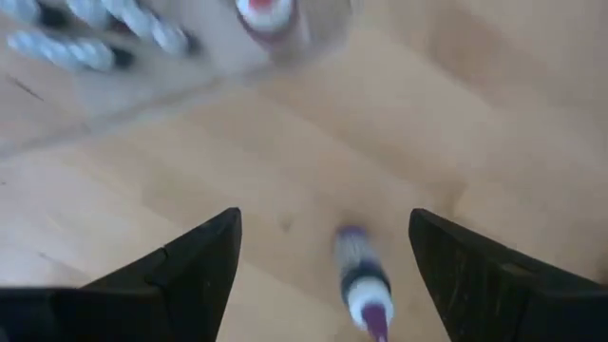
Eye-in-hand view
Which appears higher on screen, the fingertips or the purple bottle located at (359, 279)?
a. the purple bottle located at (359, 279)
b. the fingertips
b. the fingertips

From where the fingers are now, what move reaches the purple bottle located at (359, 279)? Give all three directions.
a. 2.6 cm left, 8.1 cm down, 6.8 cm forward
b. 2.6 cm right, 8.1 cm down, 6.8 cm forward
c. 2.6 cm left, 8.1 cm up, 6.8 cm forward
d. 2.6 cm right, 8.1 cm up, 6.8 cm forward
b. 2.6 cm right, 8.1 cm down, 6.8 cm forward

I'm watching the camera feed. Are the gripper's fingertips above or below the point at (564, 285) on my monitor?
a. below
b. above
b. above

